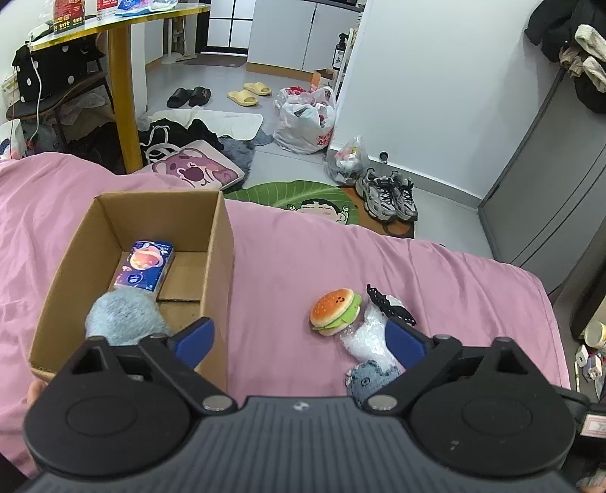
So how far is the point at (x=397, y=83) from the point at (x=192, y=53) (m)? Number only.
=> 2.342
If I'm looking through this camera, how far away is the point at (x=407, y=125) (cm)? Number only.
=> 113.6
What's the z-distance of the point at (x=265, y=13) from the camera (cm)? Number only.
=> 161.2
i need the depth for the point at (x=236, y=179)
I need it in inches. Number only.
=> 41.4
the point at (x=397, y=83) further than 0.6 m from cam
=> yep
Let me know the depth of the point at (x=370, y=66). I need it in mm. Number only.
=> 975
